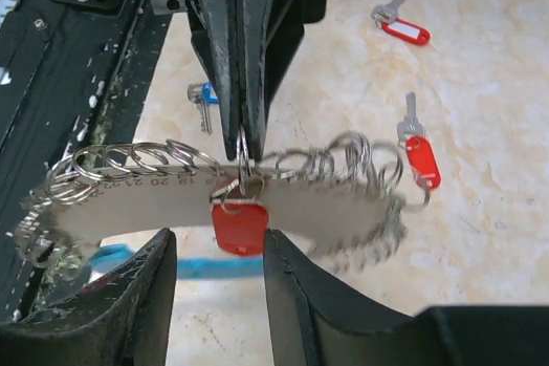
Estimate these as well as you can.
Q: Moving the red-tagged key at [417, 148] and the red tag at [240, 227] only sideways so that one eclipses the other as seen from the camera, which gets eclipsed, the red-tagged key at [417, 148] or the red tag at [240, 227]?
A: The red-tagged key
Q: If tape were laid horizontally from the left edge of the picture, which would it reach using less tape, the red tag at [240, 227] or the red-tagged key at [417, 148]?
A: The red tag
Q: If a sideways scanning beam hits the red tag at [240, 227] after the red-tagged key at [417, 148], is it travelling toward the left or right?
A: Left
